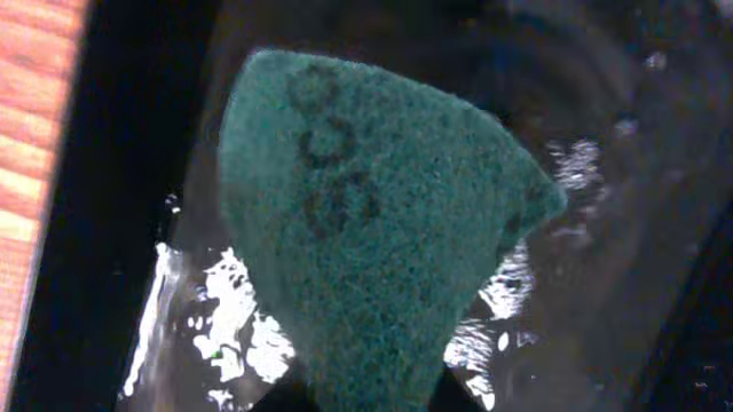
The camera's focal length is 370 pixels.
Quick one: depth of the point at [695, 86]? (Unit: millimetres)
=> Looks like 116 millimetres.
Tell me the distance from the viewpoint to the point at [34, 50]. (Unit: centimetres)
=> It's roughly 10.4 centimetres from the lens.
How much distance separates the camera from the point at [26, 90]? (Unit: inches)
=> Roughly 4.2 inches from the viewpoint.
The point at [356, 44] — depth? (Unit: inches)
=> It's roughly 4.2 inches from the lens.
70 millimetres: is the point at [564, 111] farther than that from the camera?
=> Yes.
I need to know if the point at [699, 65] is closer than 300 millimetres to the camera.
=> Yes.
